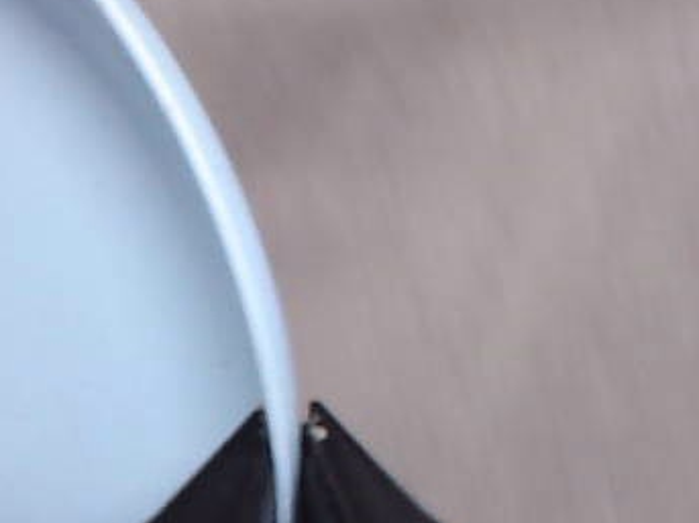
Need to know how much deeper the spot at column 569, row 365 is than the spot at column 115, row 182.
Around 24.2 cm

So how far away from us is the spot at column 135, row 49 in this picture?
Around 11.8 cm

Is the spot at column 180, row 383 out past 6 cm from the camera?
Yes

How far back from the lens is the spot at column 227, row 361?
Around 14.5 cm

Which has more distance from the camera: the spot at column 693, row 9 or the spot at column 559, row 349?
The spot at column 693, row 9

